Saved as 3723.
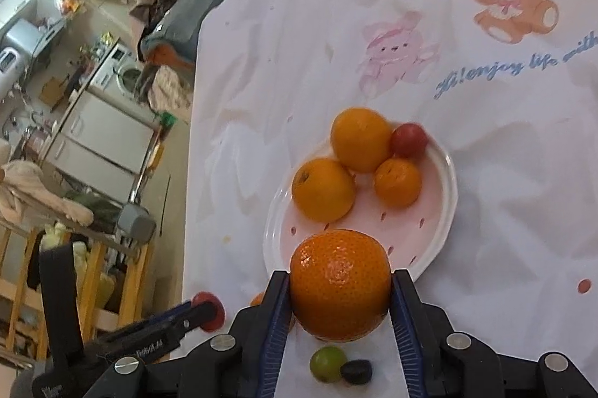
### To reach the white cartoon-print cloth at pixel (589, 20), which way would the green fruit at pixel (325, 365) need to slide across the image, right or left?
right

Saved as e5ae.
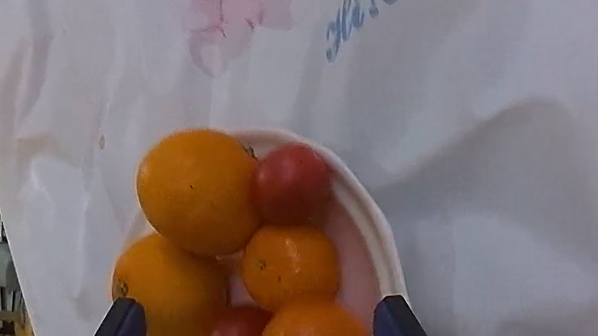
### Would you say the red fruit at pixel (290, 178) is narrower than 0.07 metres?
yes

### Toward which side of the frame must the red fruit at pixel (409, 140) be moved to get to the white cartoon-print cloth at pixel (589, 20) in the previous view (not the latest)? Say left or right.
right

